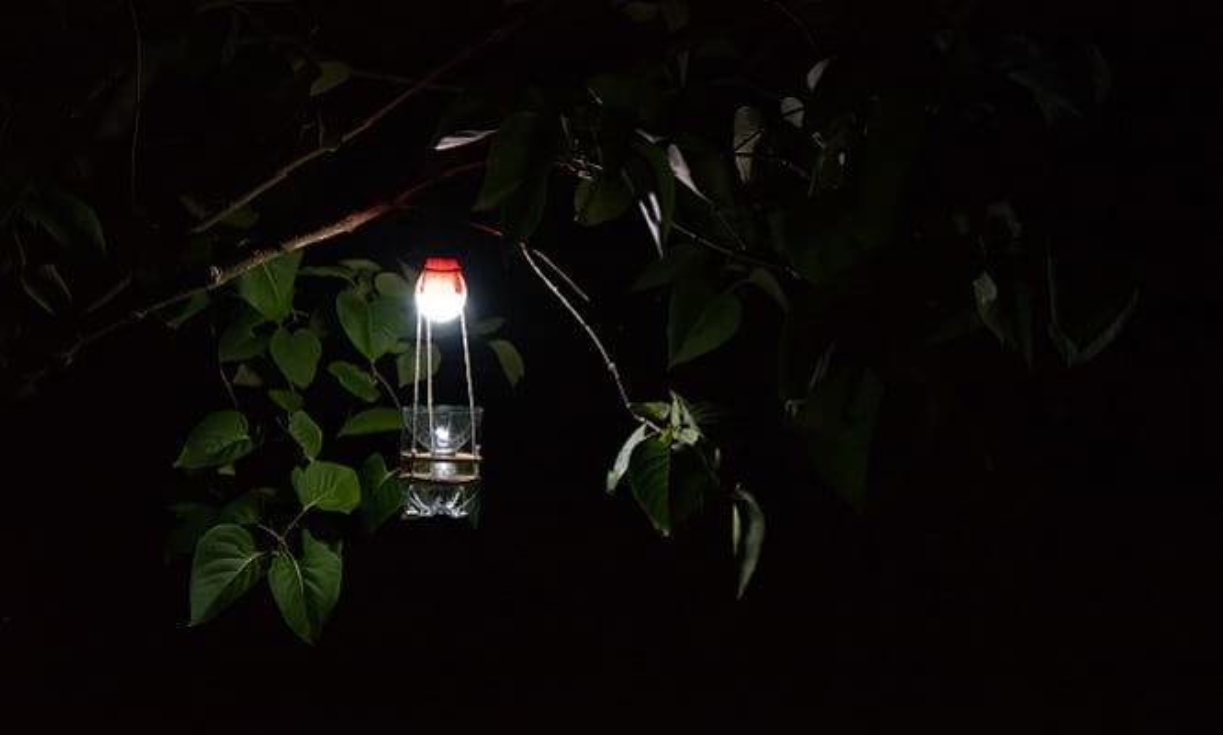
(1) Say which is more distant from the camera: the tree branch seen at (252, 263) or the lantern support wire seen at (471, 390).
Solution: The lantern support wire.
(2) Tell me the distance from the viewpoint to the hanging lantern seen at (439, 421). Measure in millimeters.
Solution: About 1926 millimeters.
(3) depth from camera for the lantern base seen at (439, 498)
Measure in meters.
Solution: About 1.91 meters.
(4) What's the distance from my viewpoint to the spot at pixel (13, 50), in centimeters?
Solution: About 140 centimeters.
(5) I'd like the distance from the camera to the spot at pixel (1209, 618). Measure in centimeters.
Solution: About 227 centimeters.
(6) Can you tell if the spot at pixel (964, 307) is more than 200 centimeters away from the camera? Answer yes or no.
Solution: No.
